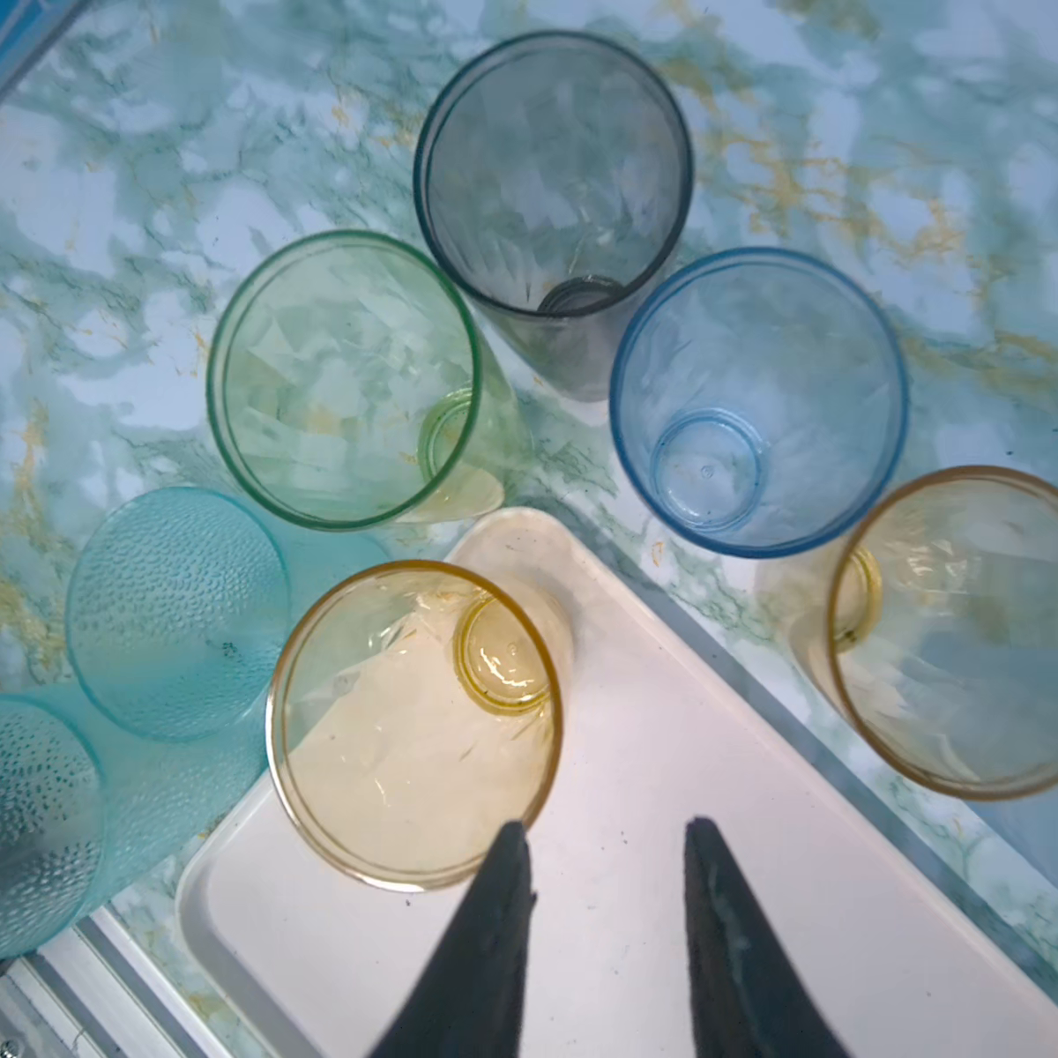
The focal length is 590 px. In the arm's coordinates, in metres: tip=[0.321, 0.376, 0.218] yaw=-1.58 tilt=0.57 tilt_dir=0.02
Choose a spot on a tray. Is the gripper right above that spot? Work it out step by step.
Tray: pixel (313, 949)
Going straight down, the gripper lands at: (598, 671)
Gap right in the picture: about -0.145 m
Gap up in the picture: about -0.133 m
Picture right, in the arm's axes = (cos(yaw), sin(yaw)) = (cos(-1.58), sin(-1.58)) = (-0.009, -1.000)
Picture up, in the arm's axes = (-sin(yaw), cos(yaw)) = (1.000, -0.009)
Move = gap right * picture right + gap up * picture up = -0.145 * (-0.009, -1.000) + (-0.133) * (1.000, -0.009) = (-0.132, 0.146) m
Target = tip + move = (0.321, 0.376) + (-0.132, 0.146) = (0.189, 0.522) m
Length of the move = sqrt((-0.132)^2 + 0.146^2) = 0.197 m
Lined up (within 0.02 m)? 0.197 >= 0.02, so no
